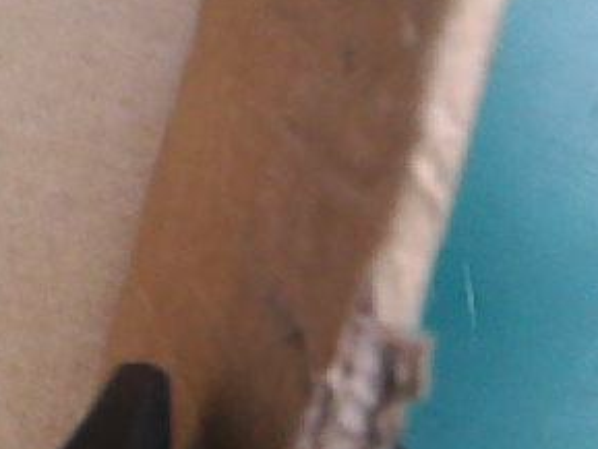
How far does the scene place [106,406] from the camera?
10.4 centimetres

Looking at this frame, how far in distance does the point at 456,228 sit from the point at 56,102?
7.4cm

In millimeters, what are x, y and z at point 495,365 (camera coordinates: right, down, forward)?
(35, 25, 187)

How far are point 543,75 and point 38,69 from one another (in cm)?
8.8

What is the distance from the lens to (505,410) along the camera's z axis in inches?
7.39

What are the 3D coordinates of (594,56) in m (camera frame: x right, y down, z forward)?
(0.049, -0.028, 0.175)

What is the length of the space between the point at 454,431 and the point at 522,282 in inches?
1.18

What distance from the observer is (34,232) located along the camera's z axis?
183 millimetres

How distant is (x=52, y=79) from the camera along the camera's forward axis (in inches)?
7.01

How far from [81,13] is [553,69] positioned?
0.082 m

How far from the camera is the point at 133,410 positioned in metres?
0.104

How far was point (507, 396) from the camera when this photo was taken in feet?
0.614

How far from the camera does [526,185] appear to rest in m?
0.180

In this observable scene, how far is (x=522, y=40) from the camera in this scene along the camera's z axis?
0.579 ft
